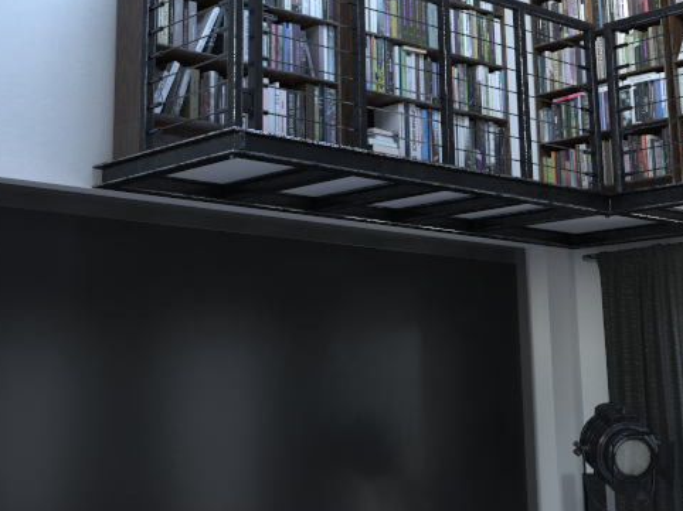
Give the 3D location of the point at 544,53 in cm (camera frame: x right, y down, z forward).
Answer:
(117, -116, 717)

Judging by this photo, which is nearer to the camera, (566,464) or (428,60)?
(428,60)

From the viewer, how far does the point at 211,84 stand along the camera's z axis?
17.2ft

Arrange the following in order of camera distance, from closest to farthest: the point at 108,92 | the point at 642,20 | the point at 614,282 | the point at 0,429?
the point at 0,429 < the point at 108,92 < the point at 642,20 < the point at 614,282

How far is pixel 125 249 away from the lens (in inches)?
210

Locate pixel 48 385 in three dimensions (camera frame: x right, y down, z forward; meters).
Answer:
(-1.16, 0.51, 5.04)

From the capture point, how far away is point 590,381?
712 centimetres

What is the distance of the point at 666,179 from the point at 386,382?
70.9 inches

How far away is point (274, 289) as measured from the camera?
5.88 m

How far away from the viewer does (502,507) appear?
6.78 metres

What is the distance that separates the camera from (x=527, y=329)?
7079 mm

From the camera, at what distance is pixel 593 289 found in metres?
7.14

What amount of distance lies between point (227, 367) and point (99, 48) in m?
1.52

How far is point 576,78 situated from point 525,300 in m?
1.27

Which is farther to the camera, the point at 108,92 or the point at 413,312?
the point at 413,312

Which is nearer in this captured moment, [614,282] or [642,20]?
[642,20]

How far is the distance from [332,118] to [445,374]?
5.34 feet

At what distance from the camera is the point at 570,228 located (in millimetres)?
6957

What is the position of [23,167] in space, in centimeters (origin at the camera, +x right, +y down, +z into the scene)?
(-126, -34, 491)

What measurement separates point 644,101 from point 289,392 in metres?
2.44

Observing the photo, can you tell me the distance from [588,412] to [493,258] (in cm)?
100

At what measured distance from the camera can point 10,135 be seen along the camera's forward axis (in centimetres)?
488

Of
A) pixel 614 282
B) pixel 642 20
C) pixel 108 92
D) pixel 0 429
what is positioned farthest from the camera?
pixel 614 282
